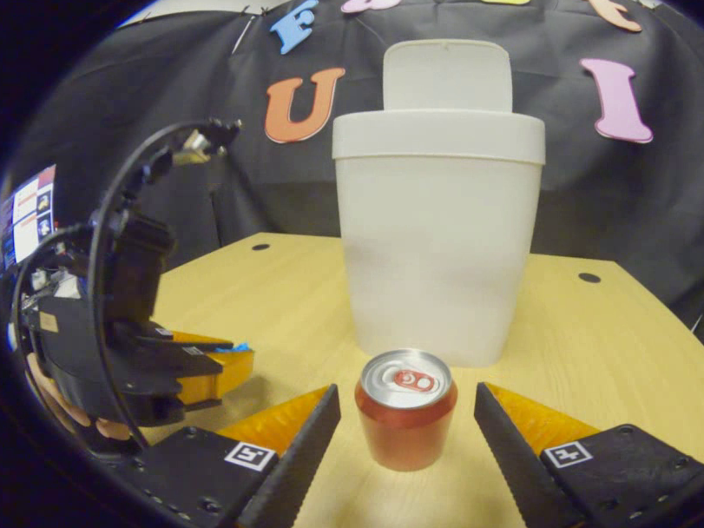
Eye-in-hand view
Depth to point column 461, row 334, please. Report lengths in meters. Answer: 0.276
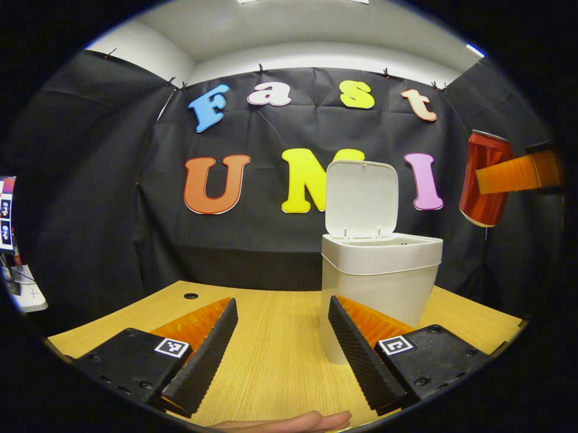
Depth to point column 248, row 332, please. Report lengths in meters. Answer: 0.362
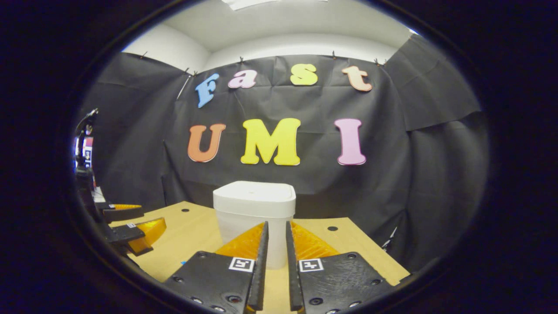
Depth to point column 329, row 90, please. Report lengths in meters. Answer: 0.763
